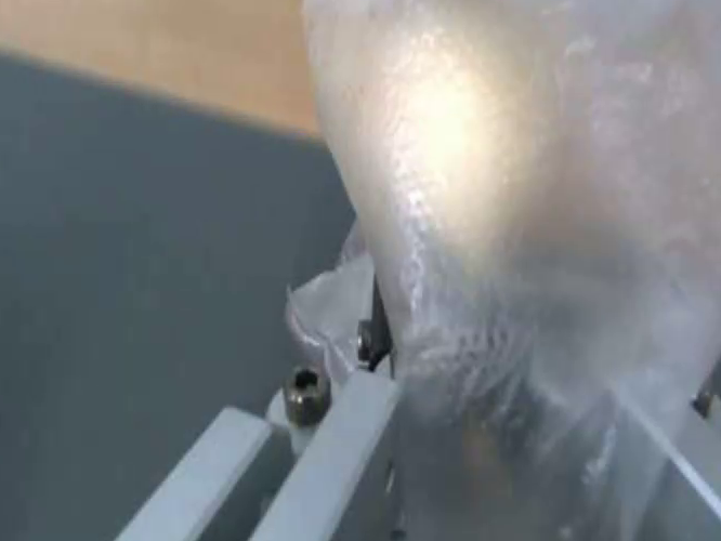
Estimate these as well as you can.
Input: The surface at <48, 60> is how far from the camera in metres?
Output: 0.321
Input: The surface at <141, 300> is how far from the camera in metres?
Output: 0.252
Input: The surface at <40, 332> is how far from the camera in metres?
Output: 0.245
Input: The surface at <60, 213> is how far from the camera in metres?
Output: 0.272
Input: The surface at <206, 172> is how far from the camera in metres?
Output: 0.283
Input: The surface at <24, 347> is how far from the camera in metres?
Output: 0.243
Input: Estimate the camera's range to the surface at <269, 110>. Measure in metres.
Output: 0.304
